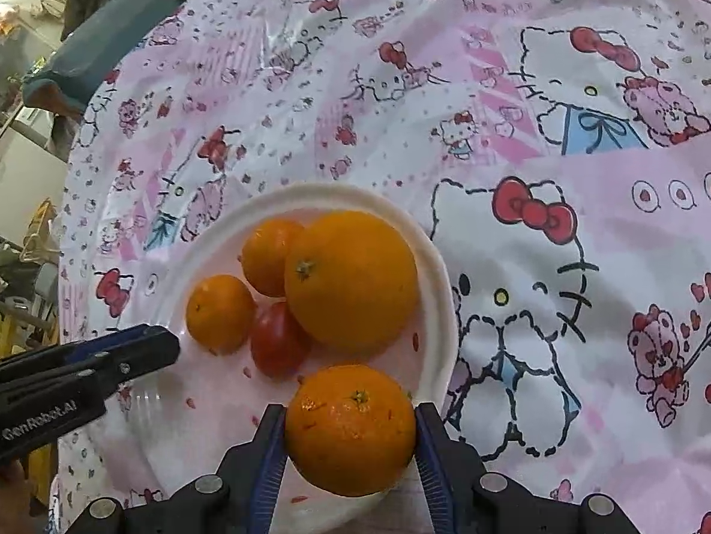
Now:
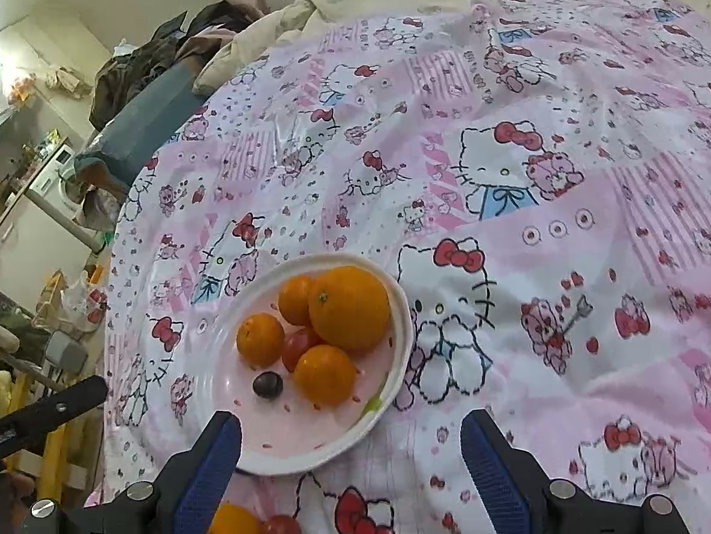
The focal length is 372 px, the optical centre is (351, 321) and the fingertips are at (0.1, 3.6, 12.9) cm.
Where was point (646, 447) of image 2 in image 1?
out of view
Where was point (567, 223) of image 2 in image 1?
[694, 189]
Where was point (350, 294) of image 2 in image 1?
[351, 260]
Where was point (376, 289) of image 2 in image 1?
[395, 248]
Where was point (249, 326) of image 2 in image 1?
[203, 296]
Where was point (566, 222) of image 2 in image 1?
[692, 188]
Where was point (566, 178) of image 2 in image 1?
[685, 120]
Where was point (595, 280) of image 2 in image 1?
out of view
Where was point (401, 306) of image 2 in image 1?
[436, 281]
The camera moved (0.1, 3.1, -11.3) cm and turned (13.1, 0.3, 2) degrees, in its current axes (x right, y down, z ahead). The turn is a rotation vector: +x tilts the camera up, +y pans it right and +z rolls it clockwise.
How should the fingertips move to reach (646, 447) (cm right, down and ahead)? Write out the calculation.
Match in image 1: out of view, so can't triangulate
Estimated depth ~ 15.3 cm
Right of the camera ~ 17.0 cm
Down from the camera ~ 7.3 cm
From the fingertips = (right, down, depth) - fingertips = (17.0, 7.3, 15.3) - (0.1, 3.6, 12.9) = (16.9, 3.7, 2.4) cm
Between the fingers? no
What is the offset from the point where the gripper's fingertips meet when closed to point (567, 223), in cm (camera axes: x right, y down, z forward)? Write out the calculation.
Match in image 1: (694, 189)
Lens distortion: too large to triangulate
Estimated depth ~ 23.8 cm
Right of the camera ~ 16.3 cm
Down from the camera ~ -7.4 cm
From the fingertips = (right, down, depth) - fingertips = (16.3, -7.4, 23.8) - (0.1, 3.6, 12.9) = (16.2, -11.0, 10.9) cm
Between the fingers? no
